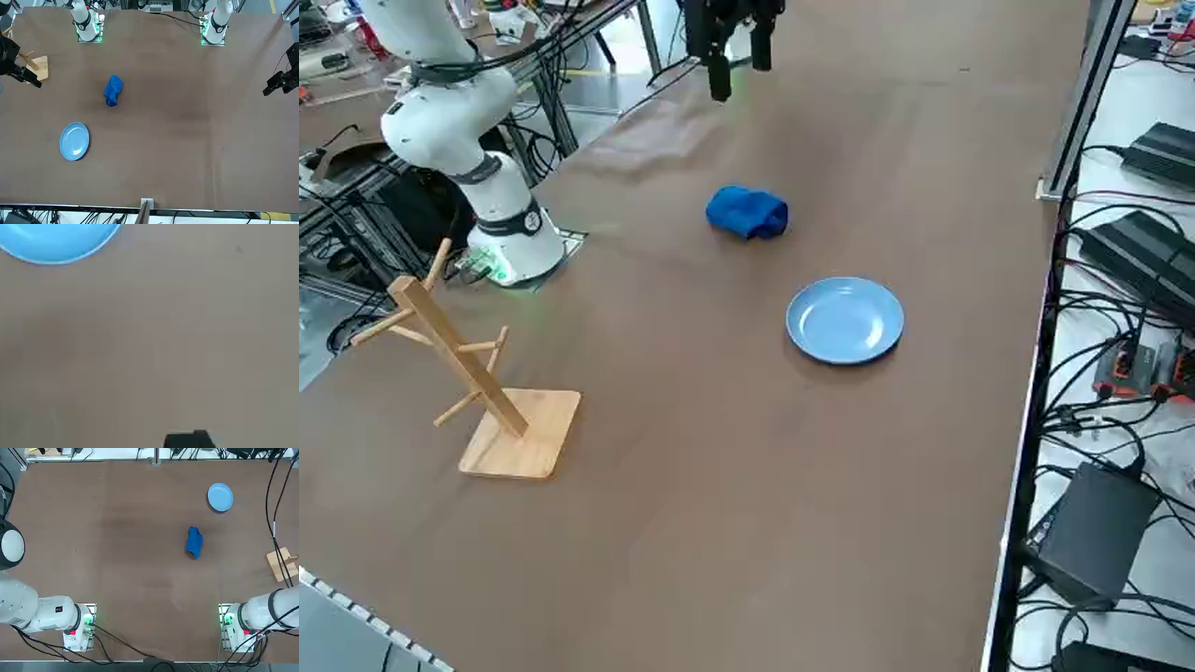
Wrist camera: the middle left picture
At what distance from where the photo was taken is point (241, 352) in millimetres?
616

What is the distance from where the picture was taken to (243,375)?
0.62m

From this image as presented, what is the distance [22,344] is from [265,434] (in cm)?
36.0

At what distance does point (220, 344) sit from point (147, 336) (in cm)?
9.9

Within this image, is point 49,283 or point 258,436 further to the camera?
point 258,436

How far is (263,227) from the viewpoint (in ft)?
1.88

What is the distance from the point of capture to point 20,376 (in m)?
0.59

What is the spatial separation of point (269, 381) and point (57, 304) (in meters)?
0.31

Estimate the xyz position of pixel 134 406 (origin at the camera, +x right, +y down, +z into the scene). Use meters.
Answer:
(-0.022, 0.095, 0.620)

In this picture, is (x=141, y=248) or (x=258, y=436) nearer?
(x=141, y=248)

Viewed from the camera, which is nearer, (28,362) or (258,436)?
(28,362)

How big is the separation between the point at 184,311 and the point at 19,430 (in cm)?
28.0

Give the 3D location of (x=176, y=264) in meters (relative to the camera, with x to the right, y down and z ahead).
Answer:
(0.034, -0.092, 0.574)

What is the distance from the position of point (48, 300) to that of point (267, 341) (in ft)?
0.97

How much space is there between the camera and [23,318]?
56.9 cm

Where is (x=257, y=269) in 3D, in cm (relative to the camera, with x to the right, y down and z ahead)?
(13.8, -8.7, 58.8)

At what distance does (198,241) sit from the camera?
0.57 meters

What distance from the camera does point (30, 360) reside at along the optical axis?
58.5 cm

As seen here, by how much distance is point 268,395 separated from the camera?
2.093ft

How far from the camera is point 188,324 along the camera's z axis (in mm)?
597

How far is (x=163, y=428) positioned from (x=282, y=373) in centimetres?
17.9
